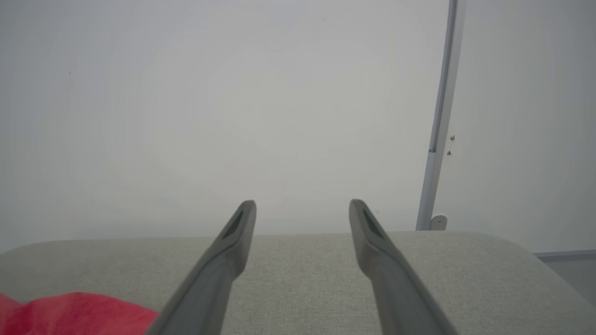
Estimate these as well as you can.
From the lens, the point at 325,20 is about 448 mm away.
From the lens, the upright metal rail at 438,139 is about 568 mm away.
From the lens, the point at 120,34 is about 451 mm away.
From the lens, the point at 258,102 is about 498 mm away.
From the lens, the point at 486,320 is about 262 mm away.
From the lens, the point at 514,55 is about 506 mm away.
